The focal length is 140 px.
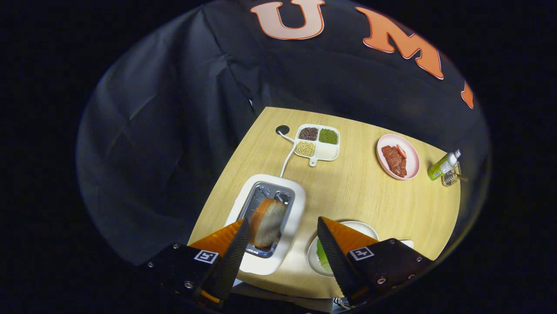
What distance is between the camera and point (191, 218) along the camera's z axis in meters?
0.749

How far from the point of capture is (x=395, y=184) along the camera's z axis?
1.233ft

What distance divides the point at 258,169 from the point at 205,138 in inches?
20.04

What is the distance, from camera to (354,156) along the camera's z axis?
46.4 centimetres

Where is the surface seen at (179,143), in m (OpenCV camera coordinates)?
(-0.565, -0.122, 0.630)

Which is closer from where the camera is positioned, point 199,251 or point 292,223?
point 199,251

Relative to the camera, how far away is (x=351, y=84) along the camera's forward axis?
1.586 feet

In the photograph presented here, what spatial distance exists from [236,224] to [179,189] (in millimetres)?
801

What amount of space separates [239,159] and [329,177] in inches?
13.01

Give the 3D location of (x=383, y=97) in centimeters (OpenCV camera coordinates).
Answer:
(43.7, -32.7, 44.2)

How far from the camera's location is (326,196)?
15.77 inches

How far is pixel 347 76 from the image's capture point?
0.455 m

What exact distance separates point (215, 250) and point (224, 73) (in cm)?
86.2

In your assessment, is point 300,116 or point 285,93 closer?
point 300,116

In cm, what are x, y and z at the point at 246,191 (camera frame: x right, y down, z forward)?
(-7.2, 6.6, 27.8)

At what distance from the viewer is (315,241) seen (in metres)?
0.319

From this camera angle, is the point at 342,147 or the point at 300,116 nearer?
the point at 342,147

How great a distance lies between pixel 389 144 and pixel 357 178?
23.9 cm

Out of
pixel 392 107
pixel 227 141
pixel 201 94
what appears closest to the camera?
pixel 392 107

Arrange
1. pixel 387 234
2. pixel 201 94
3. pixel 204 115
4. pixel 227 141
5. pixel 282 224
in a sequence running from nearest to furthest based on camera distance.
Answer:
pixel 282 224, pixel 387 234, pixel 201 94, pixel 204 115, pixel 227 141

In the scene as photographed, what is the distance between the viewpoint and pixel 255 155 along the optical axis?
1.710ft

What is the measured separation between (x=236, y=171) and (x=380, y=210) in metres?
0.511

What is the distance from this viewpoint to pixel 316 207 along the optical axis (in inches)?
15.22
